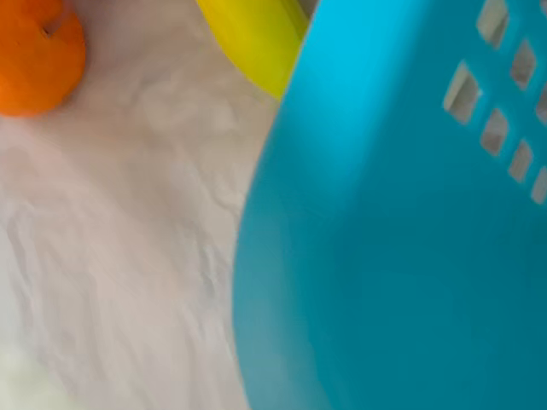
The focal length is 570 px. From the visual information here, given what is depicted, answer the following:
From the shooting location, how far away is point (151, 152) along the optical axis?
0.696 ft

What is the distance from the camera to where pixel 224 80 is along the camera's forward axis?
7.98 inches

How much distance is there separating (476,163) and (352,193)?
0.029 metres

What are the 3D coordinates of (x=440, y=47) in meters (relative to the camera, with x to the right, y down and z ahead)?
(0.021, -0.018, 0.071)

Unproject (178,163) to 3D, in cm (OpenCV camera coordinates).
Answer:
(-3.3, -1.3, 20.6)

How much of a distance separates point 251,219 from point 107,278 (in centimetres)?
15.5

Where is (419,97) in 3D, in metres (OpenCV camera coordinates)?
(0.018, -0.012, 0.071)

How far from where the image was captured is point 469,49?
7.6cm

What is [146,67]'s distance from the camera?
220mm

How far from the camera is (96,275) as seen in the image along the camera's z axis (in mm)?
215

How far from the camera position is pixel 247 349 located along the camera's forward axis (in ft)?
0.230

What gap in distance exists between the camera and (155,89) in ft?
0.708

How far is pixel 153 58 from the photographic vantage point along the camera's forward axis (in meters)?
0.219

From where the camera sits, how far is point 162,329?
19.7cm
